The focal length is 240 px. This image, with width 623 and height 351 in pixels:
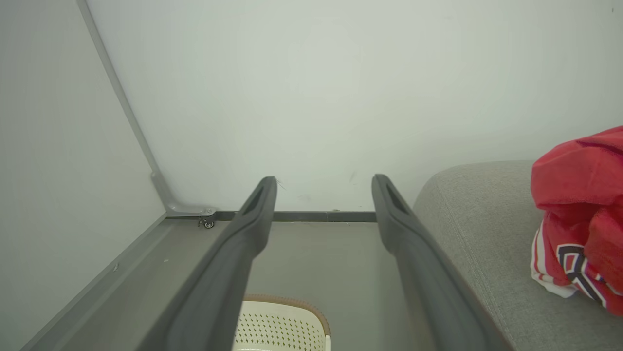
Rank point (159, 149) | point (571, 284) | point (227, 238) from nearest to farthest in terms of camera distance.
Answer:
point (227, 238) < point (571, 284) < point (159, 149)

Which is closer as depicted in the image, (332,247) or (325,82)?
(325,82)

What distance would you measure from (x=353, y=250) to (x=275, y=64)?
2.022 feet

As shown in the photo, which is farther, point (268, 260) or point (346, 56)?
point (268, 260)

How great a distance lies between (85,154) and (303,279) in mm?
776

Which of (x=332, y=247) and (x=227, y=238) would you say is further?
(x=332, y=247)

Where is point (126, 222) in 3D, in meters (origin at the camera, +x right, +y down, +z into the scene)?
(-0.658, 0.101, 0.846)

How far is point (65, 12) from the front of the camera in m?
0.654

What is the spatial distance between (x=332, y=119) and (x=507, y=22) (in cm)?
45.8

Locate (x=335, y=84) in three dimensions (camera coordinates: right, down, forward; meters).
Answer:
(0.067, -0.305, 0.667)

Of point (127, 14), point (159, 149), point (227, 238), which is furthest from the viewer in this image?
point (159, 149)

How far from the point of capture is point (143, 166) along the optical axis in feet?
3.013

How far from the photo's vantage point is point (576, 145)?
0.609 feet

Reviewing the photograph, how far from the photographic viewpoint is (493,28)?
0.519 meters

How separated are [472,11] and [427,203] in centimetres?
44.6

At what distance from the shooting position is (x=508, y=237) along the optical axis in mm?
289

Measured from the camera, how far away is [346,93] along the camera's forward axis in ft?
2.214

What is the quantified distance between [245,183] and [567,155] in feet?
2.875

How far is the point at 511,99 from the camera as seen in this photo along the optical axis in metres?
0.590

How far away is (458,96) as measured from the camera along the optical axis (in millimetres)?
615

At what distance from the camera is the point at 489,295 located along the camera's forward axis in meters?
0.254

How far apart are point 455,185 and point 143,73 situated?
95.9cm

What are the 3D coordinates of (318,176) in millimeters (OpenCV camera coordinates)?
(24, -62, 842)
